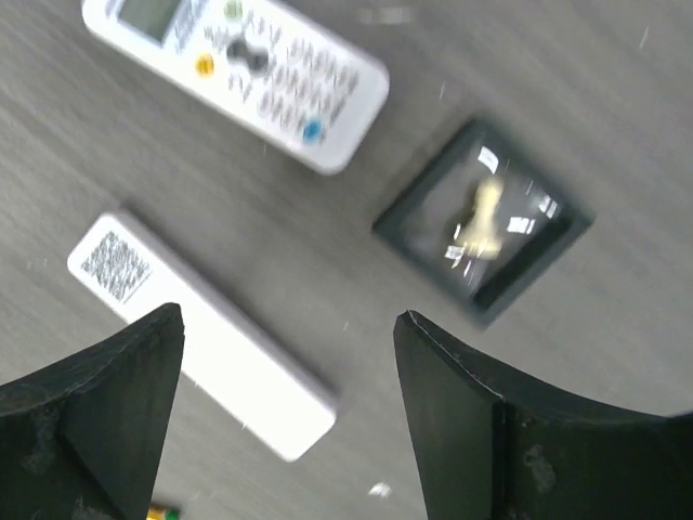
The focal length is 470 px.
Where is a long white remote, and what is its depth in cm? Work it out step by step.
Location: (123, 264)
Opposite edges: (87, 232), (320, 437)
Span in the image = √((320 - 87)² + (437 - 232)²) = 310 px
Real span ≈ 14.8 cm
Distance = focal length · real span / span in the image = 470 · 14.8 / 310 = 22.4 cm
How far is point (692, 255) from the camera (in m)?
0.222
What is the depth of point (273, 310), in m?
0.242
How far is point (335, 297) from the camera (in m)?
0.238
